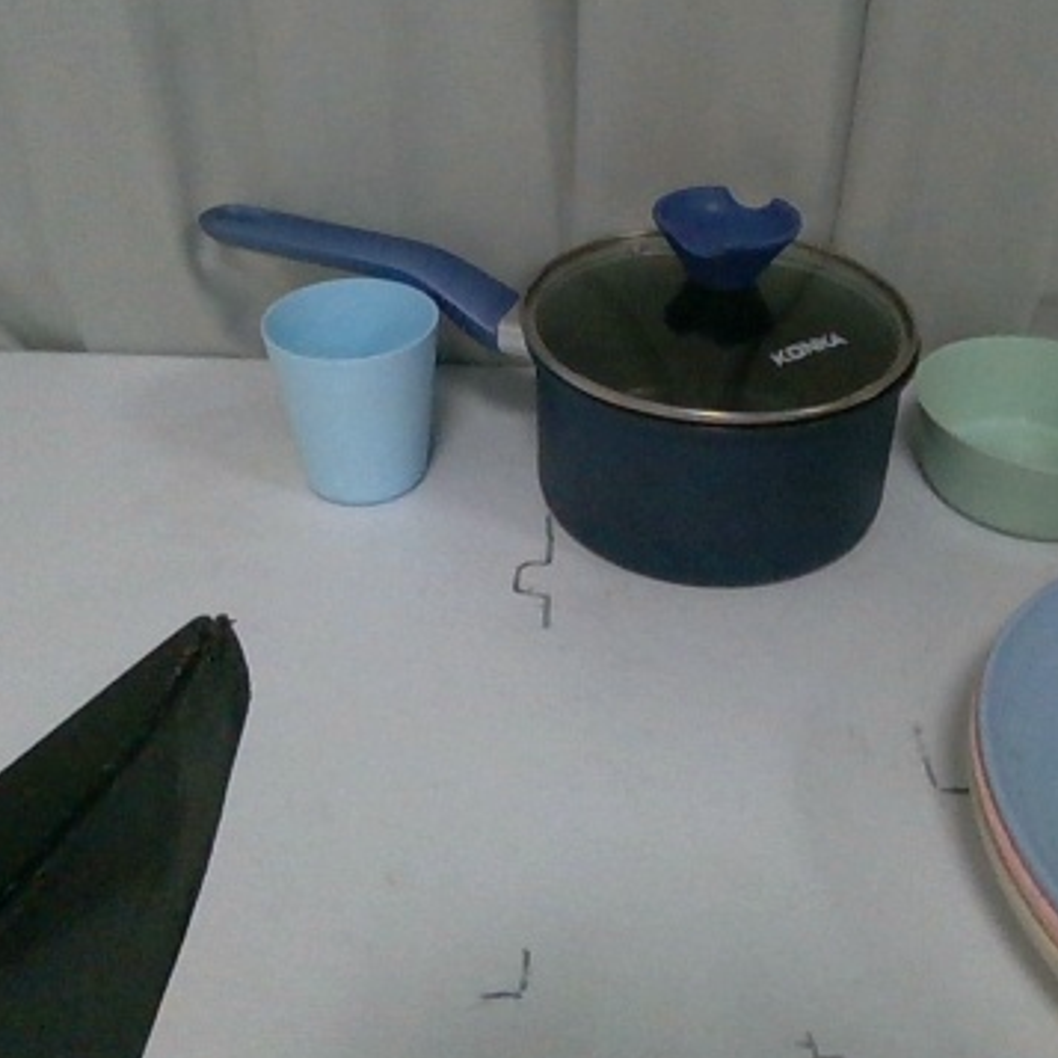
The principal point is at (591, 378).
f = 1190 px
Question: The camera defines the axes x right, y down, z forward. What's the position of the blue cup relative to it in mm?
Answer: (-105, 12, 503)

